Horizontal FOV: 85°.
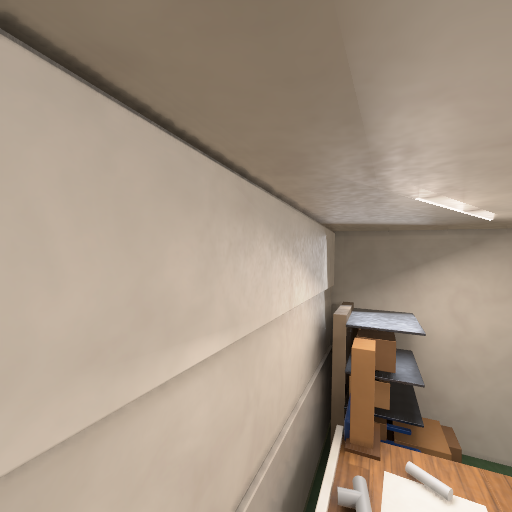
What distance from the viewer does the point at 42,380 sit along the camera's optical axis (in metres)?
0.49

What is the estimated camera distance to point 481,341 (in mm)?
3107

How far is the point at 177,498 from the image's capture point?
2.930ft

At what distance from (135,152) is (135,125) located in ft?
0.21

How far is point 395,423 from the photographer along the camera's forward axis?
2838 millimetres

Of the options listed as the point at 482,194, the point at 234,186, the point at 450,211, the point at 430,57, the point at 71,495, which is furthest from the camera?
the point at 450,211

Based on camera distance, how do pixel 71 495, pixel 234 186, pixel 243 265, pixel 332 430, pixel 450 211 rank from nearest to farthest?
pixel 71 495
pixel 234 186
pixel 243 265
pixel 450 211
pixel 332 430

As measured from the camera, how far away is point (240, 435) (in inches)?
51.31

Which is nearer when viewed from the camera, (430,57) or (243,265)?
(430,57)

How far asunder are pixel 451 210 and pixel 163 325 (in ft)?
7.11

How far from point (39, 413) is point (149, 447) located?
403mm

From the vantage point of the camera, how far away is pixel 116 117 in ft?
2.01

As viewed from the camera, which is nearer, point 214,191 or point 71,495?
point 71,495

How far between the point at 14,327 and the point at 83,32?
50.1cm

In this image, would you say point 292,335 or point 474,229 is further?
point 474,229

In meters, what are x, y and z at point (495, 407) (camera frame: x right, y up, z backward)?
(2.644, -1.673, -3.050)

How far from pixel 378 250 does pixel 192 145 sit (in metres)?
3.18

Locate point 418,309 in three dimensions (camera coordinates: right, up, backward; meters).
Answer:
(1.976, -0.650, -3.359)

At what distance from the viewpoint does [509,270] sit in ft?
9.89

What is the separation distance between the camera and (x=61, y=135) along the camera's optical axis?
508 mm

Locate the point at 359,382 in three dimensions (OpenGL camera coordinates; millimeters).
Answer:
(797, -974, -2127)

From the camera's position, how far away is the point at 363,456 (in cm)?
204.5

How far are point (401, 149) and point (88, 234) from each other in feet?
3.13
